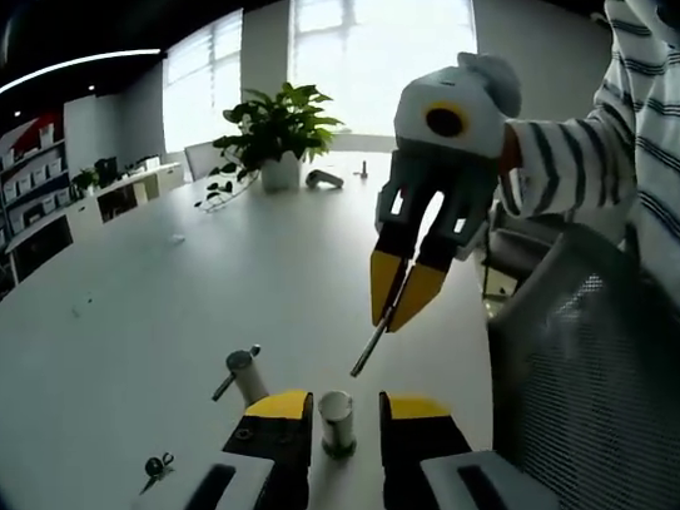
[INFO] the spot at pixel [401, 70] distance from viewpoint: 188 centimetres
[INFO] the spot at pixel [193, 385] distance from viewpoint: 20 centimetres
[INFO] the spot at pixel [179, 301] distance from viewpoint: 31 centimetres
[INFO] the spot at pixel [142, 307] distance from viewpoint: 30 centimetres
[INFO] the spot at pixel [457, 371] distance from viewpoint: 22 centimetres
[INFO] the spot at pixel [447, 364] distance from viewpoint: 23 centimetres
